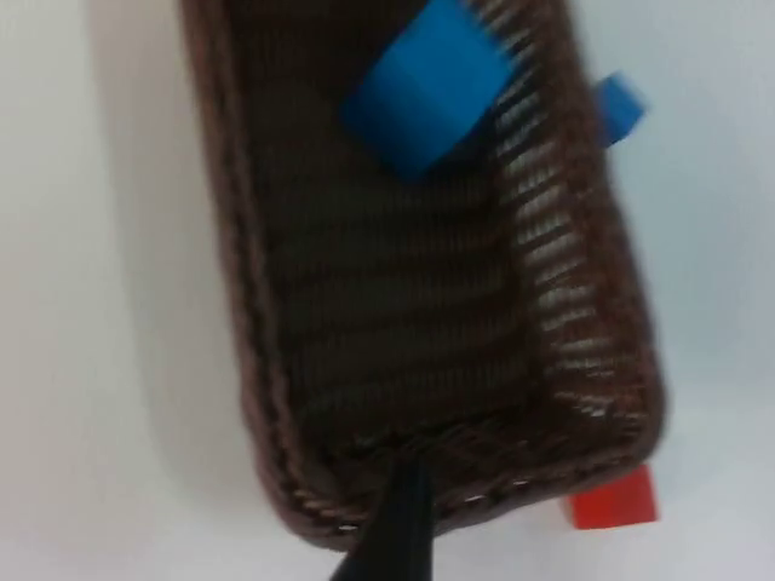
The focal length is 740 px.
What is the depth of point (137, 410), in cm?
30.6
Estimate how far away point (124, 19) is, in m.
0.34
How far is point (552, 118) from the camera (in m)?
0.36
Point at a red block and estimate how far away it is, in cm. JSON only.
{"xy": [623, 502], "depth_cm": 36.1}
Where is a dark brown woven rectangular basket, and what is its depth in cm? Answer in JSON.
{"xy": [453, 321], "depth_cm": 36.6}
